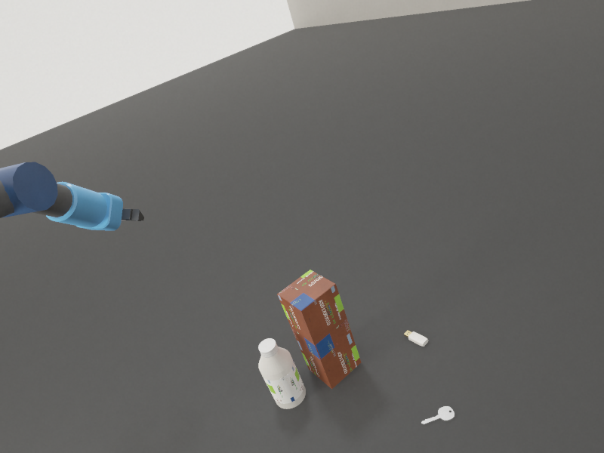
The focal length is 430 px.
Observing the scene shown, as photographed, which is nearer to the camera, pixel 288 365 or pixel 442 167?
pixel 288 365

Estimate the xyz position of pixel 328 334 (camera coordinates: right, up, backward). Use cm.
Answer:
(4.4, -17.9, -71.4)

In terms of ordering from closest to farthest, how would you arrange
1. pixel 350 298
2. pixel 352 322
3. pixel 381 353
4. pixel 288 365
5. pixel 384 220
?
pixel 288 365, pixel 381 353, pixel 352 322, pixel 350 298, pixel 384 220

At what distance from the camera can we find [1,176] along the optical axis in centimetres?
52.4

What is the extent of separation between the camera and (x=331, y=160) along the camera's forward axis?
159.3 centimetres

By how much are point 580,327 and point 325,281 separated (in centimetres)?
43.2

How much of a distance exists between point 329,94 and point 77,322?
5.566ft

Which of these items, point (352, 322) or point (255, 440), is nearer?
point (255, 440)

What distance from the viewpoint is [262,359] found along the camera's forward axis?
0.713 metres

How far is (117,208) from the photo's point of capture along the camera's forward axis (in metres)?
0.700

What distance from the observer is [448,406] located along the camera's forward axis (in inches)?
26.23

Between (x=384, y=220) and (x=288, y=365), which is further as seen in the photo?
(x=384, y=220)

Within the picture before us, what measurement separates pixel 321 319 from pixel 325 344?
51 mm

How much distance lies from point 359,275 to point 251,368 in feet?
1.046

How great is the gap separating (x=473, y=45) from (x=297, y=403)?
2.234 meters

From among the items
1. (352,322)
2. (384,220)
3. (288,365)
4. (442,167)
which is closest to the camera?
(288,365)

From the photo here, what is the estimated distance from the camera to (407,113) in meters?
1.767

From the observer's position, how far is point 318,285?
0.701 metres

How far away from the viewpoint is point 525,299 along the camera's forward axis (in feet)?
2.623

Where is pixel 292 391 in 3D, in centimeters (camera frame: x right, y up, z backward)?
(-1.6, -28.0, -73.2)

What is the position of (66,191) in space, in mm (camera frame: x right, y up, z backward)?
(-332, 49, -608)

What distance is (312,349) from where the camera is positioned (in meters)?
0.719

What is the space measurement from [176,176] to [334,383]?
1.434 meters
